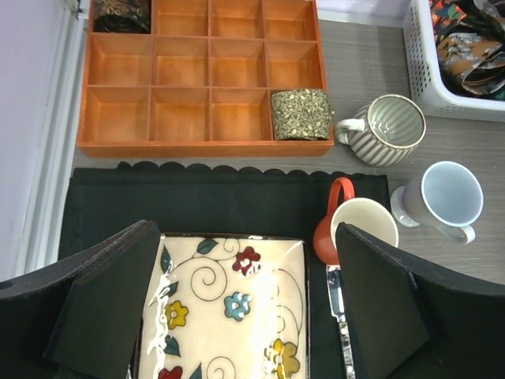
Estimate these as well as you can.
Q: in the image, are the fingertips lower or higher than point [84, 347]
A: higher
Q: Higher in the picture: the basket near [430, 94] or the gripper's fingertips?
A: the basket near [430, 94]
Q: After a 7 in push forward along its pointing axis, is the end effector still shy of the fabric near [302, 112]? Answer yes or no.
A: yes
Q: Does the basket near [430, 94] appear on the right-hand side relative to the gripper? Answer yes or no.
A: yes
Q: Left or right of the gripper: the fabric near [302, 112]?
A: right
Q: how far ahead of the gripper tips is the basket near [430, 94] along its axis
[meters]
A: 0.321
